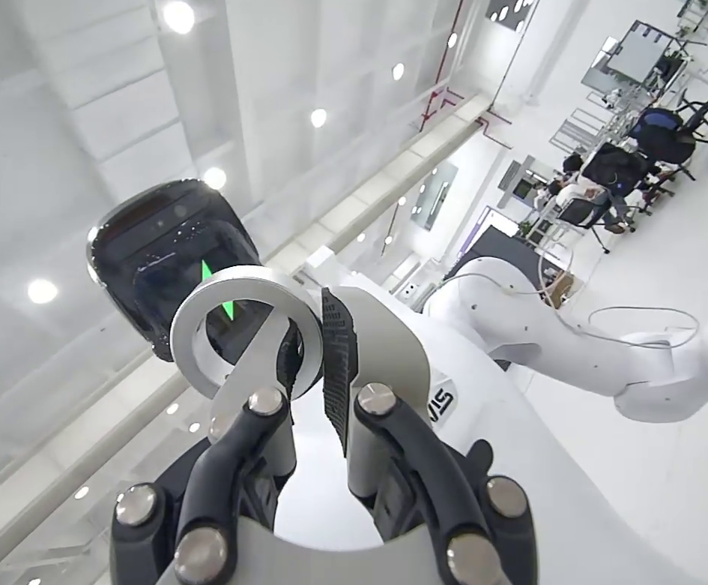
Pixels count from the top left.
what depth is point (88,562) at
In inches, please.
about 174.3 inches
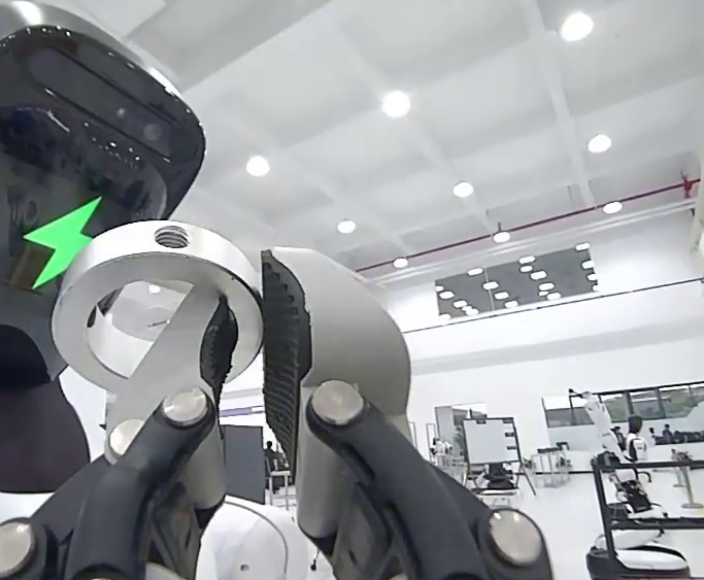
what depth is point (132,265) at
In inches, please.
about 4.4 inches
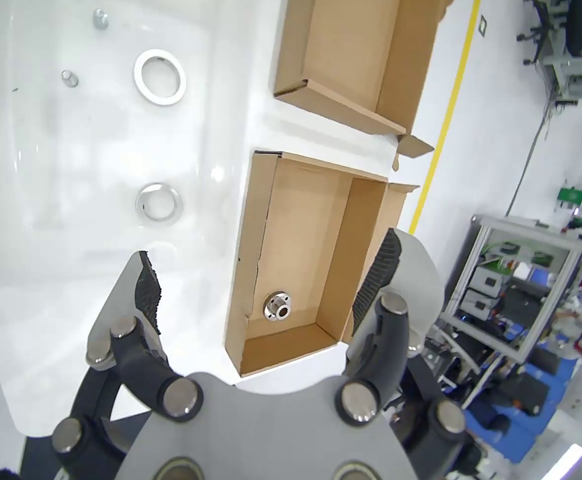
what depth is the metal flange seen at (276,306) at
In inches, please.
about 16.0 inches
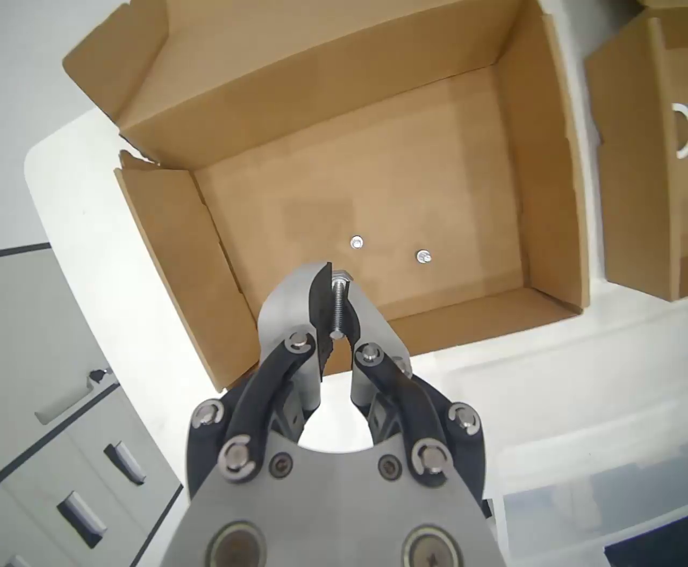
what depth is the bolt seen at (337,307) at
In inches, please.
about 5.0 inches
